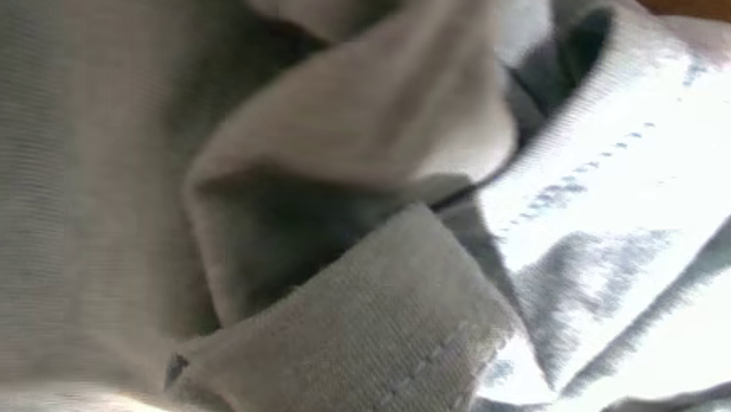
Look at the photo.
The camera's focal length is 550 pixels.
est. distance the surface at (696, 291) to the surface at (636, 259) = 4 centimetres
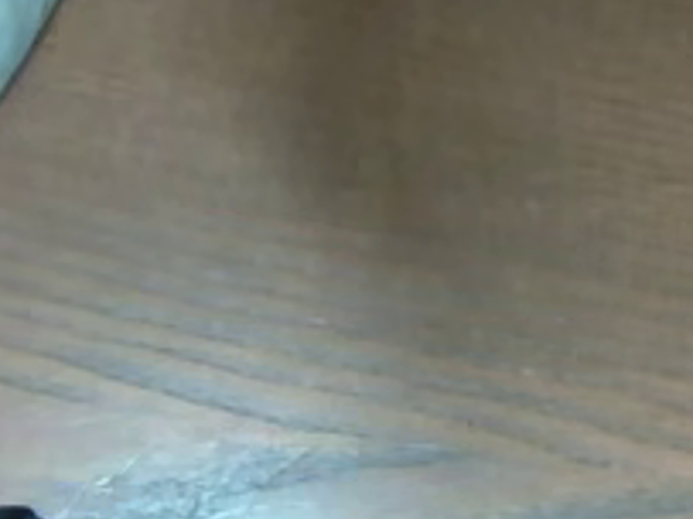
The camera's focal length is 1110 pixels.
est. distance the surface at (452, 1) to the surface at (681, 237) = 9 centimetres
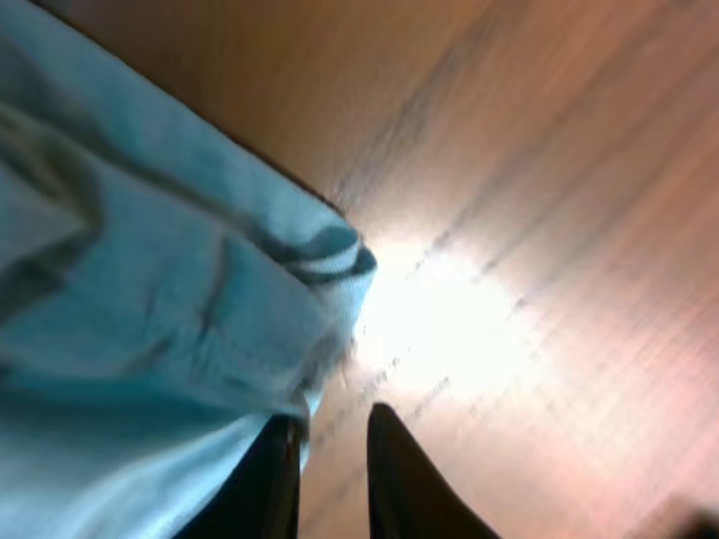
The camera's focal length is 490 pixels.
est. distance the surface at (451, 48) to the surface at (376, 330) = 6 centimetres
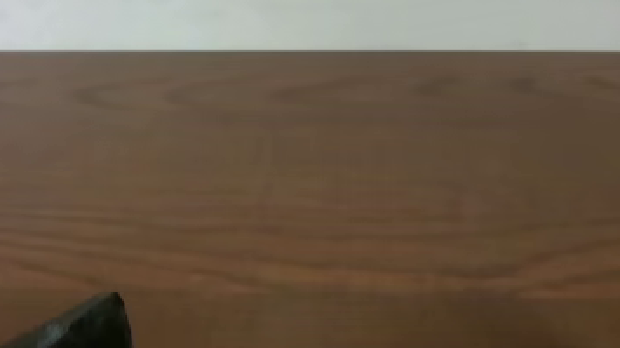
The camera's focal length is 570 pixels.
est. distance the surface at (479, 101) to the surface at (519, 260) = 20 centimetres
